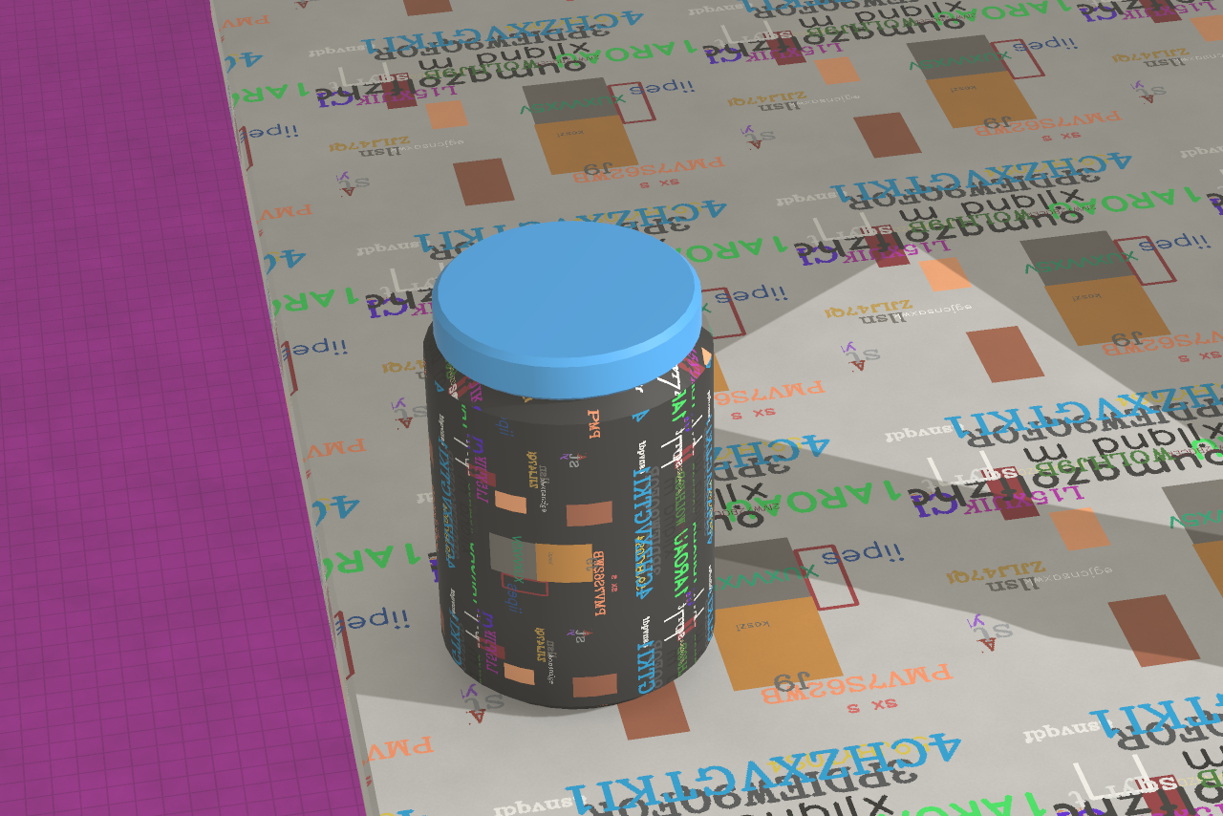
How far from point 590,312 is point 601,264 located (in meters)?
0.028

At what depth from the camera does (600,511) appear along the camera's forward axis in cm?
96.6

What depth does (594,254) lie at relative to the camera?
3.239 feet

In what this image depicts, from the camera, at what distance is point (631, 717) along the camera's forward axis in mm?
1012

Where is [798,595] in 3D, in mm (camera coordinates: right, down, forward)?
(62, 62, 1061)

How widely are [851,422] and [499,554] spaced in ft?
0.675

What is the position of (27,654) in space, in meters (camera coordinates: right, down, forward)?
(-0.456, 0.193, 2.507)

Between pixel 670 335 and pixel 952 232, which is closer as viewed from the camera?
pixel 670 335

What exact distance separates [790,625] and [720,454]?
0.327 ft

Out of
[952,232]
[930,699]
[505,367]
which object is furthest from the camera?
[952,232]

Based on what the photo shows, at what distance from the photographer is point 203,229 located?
303.4cm

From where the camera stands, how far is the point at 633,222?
49.66 inches

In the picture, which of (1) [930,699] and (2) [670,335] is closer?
(2) [670,335]

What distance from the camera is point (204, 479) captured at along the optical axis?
2698 mm

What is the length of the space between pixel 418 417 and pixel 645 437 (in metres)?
0.211

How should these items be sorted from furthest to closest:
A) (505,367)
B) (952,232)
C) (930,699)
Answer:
(952,232) → (930,699) → (505,367)

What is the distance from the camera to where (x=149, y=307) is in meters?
2.923

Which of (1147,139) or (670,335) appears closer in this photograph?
(670,335)

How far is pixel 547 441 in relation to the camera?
95.1 cm

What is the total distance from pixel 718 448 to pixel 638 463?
174 mm

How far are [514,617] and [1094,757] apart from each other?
184mm

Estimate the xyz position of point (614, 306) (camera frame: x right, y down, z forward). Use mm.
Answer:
(1, -30, 963)

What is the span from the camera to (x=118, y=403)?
9.167ft
